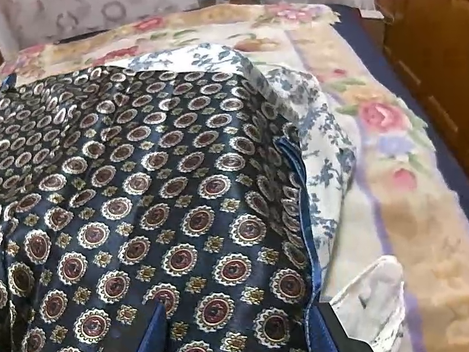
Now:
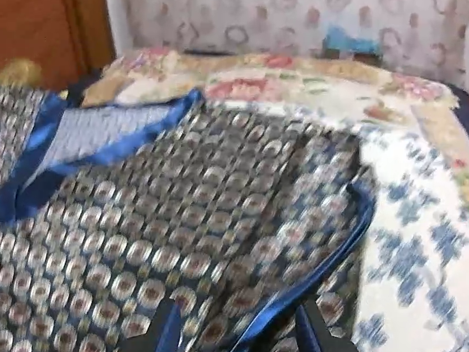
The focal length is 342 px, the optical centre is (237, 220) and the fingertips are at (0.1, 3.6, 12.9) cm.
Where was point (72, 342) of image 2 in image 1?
out of view
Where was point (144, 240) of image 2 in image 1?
out of view
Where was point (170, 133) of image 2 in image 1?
out of view
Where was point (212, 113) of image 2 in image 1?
[19, 92]
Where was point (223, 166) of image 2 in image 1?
[12, 135]
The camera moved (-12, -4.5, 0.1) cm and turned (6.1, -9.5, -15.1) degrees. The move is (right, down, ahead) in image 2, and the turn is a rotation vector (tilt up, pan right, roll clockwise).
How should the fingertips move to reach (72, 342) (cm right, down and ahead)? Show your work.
Match in image 1: out of view, so can't triangulate
Estimated depth ≈ 16.6 cm
Right of the camera ≈ -9.2 cm
Down from the camera ≈ 6.8 cm
From the fingertips = (right, down, depth) − fingertips = (-9.2, 6.8, 16.6) − (0.1, 3.6, 12.9) = (-9.3, 3.2, 3.7) cm
Between the fingers? no
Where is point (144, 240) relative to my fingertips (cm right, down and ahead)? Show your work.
Match in image 1: out of view, so can't triangulate
Estimated depth ≈ 21.9 cm
Right of the camera = (x − centre x) × depth / focal length = (144 − 237) × 21.9 / 342 = -6.0 cm
Down from the camera = (y − centre y) × depth / focal length = (240 − 220) × 21.9 / 342 = 1.3 cm
From the fingertips = (right, down, depth) − fingertips = (-6.0, 1.3, 21.9) − (0.1, 3.6, 12.9) = (-6.1, -2.3, 9.0) cm
Between the fingers? no
